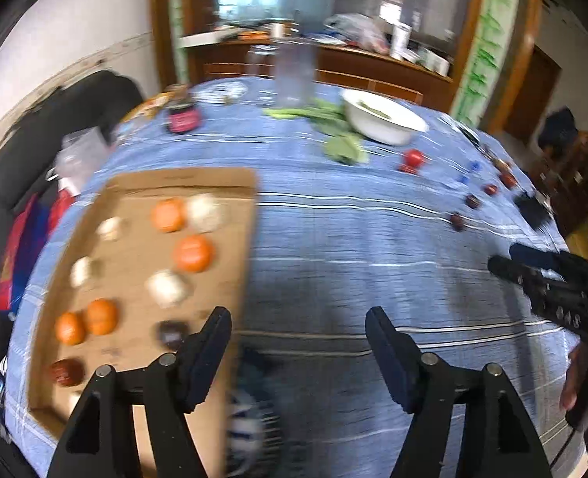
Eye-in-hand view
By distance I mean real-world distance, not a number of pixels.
Operator: What distance separates the spot at (x=417, y=98) from the spot at (x=362, y=243)? Tell me briefly.
Robot: ~875 mm
Operator: Report the depth value at the spot at (x=417, y=98). Tell me briefly.
Robot: Roughly 746 mm from the viewpoint.
Operator: How far back from the lens is the spot at (x=195, y=112)? Tell me briefly.
Robot: 351 mm, roughly.
Operator: From the camera's point of view, is the spot at (x=362, y=243) more than 400 mm away?
Robot: No.
